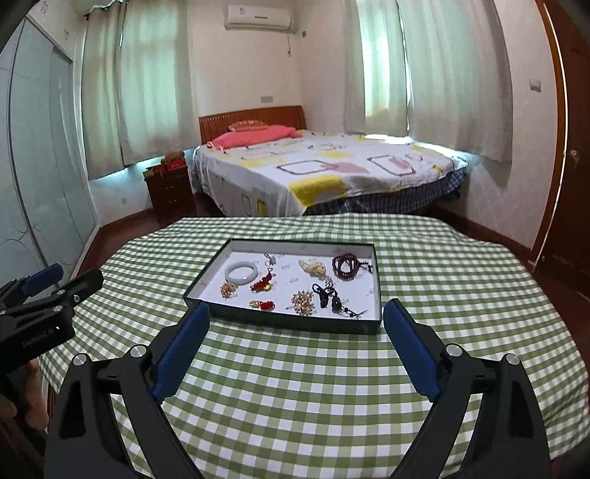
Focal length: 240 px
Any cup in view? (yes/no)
no
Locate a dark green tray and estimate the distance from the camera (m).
(x=282, y=320), 0.34 meters
